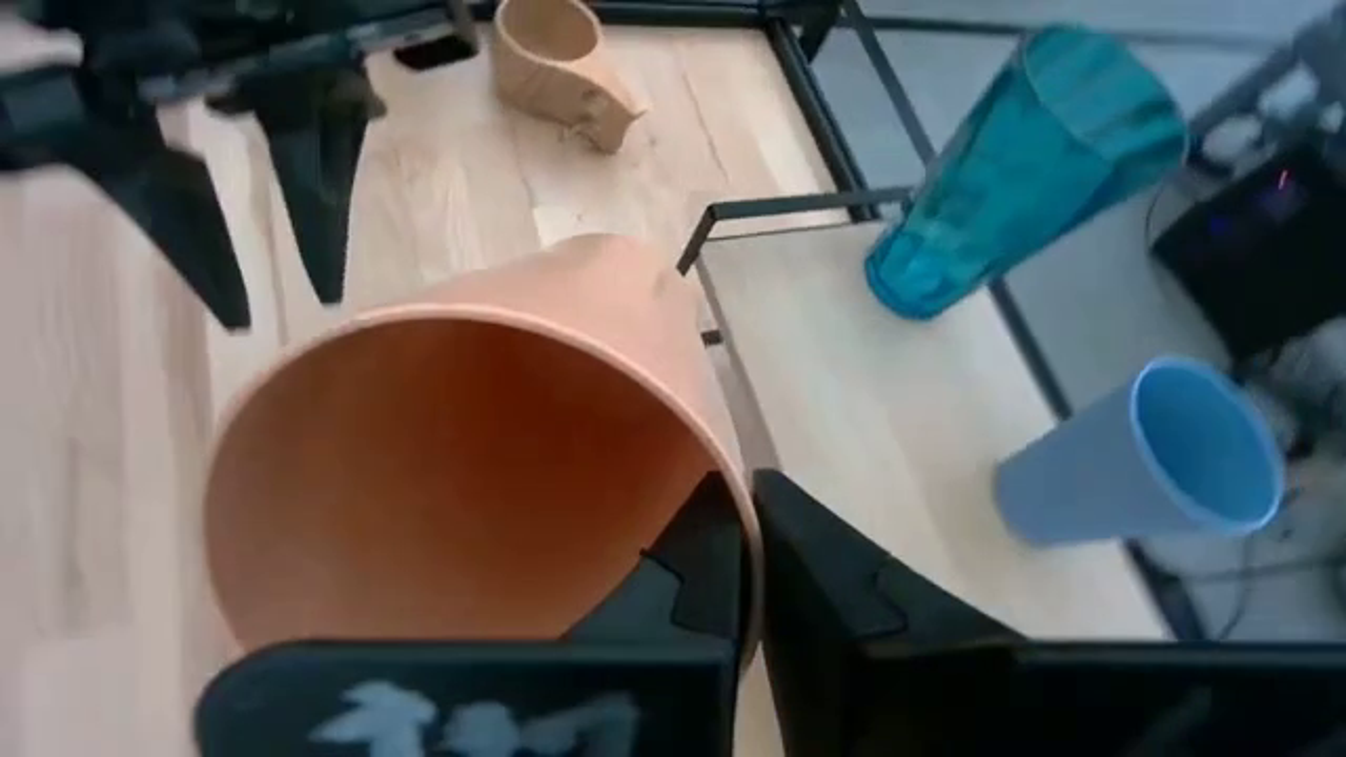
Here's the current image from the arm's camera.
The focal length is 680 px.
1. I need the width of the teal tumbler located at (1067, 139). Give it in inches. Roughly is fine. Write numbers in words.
three inches
